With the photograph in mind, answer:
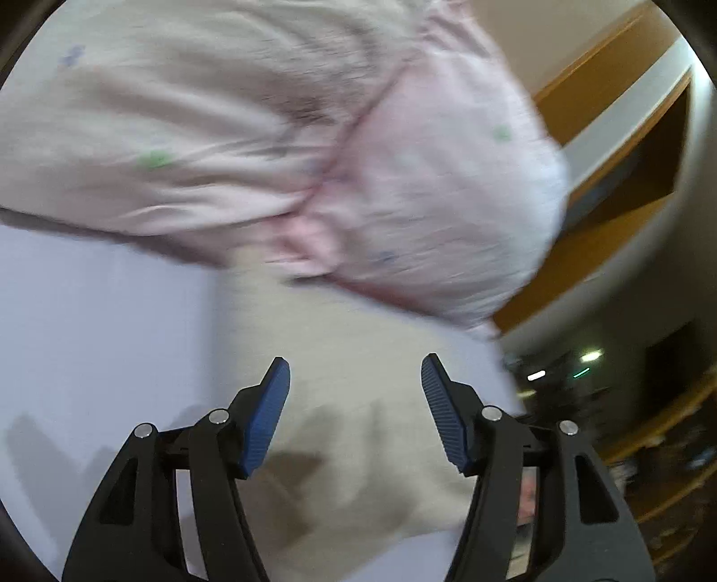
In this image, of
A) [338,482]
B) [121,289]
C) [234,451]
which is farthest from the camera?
[338,482]

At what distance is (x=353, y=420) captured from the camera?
215 mm

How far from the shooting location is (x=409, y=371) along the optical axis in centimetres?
30.1

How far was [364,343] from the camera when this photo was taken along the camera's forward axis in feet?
0.919

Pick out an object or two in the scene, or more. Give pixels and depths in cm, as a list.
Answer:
- pale pink patterned small garment (314, 148): 21.5 cm
- beige folded knit garment (359, 430): 21.2 cm

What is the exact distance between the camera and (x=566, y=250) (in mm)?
1217

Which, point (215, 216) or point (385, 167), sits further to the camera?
point (385, 167)

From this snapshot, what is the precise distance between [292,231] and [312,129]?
3.72 inches

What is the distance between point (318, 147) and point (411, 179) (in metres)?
0.096

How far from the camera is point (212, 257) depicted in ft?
0.651

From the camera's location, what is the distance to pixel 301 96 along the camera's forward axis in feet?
0.566

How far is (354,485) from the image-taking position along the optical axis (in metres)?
0.177

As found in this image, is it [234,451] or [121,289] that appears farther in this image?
[121,289]

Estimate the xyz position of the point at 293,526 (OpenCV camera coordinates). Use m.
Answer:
(-0.042, 0.153, 0.129)

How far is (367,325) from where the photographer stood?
0.982 ft

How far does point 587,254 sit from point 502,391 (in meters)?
1.284

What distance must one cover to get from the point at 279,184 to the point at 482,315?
1.336 feet

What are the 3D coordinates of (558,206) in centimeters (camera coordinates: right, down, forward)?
(33.4, -14.3, 35.2)
